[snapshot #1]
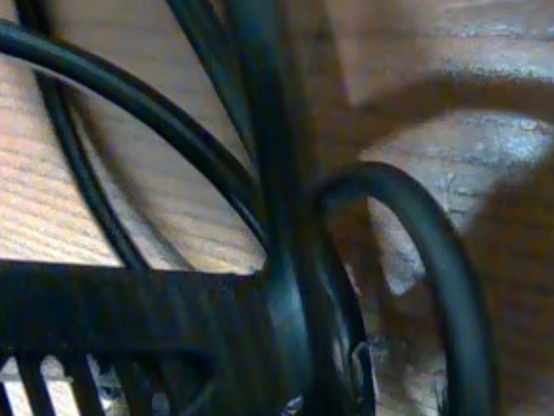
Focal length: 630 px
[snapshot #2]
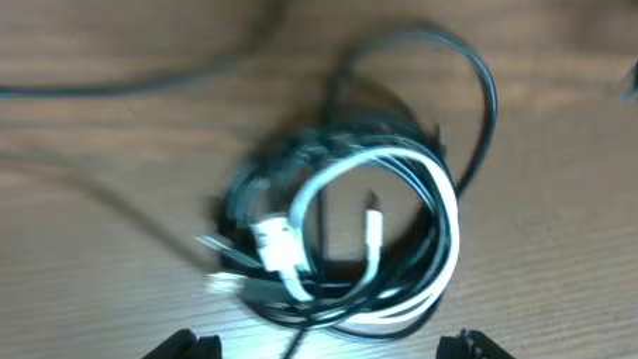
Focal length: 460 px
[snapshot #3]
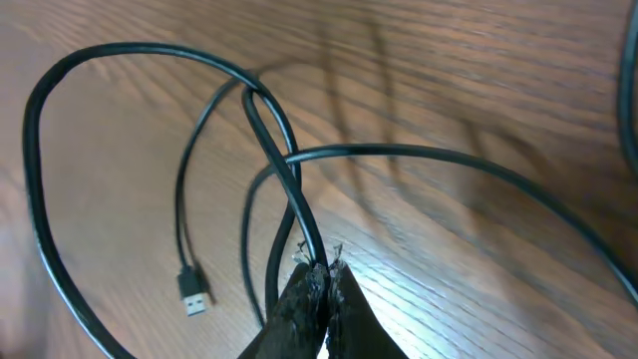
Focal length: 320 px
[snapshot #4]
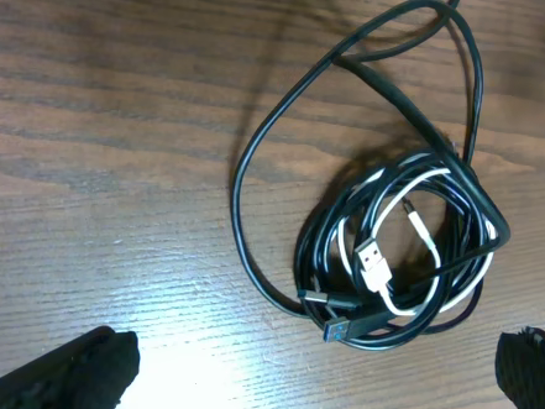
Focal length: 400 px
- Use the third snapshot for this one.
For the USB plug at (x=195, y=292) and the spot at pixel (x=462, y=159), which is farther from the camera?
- the USB plug at (x=195, y=292)
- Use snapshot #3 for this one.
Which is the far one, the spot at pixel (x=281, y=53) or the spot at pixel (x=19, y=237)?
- the spot at pixel (x=19, y=237)
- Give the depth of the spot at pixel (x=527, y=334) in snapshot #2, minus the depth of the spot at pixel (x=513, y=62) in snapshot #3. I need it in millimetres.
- 104 millimetres
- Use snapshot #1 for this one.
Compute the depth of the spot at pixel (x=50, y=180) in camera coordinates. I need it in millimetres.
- 148 millimetres
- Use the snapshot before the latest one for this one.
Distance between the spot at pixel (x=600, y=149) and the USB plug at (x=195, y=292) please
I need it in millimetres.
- 241 millimetres
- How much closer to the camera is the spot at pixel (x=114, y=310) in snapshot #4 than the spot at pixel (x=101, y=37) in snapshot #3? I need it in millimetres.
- 157 millimetres
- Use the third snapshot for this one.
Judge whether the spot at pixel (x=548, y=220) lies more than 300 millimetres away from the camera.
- no
